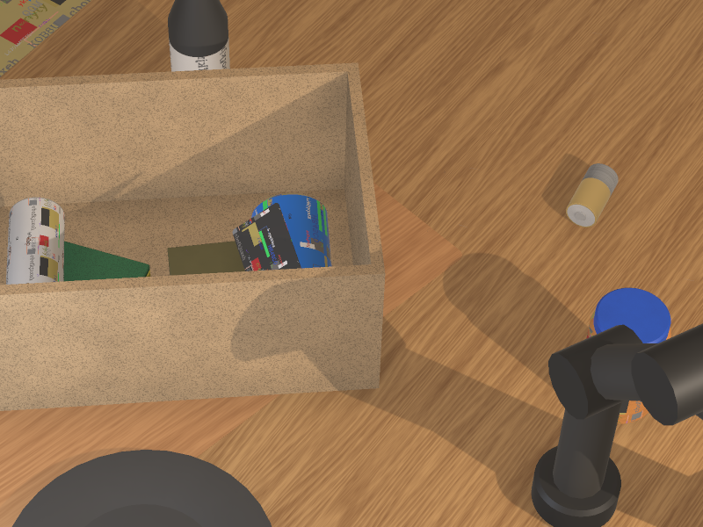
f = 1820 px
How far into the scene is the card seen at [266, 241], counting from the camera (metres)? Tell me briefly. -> 1.67 meters from the camera.
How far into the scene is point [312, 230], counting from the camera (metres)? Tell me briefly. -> 1.69 meters from the camera.
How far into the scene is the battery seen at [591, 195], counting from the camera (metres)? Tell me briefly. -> 1.82 meters from the camera.
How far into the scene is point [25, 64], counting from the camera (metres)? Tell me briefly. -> 1.97 meters from the camera.
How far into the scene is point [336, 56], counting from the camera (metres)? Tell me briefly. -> 1.99 meters from the camera.
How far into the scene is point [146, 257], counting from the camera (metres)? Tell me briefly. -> 1.80 meters from the camera.
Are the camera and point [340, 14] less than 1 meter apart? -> Nope
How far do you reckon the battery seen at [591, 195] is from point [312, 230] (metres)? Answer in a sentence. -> It comes to 0.31 meters.
